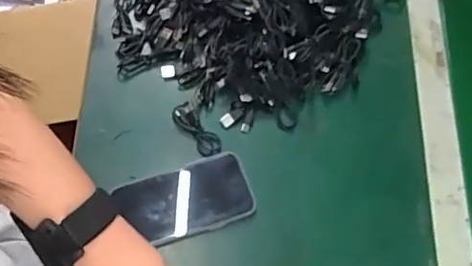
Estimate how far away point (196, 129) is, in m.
0.592
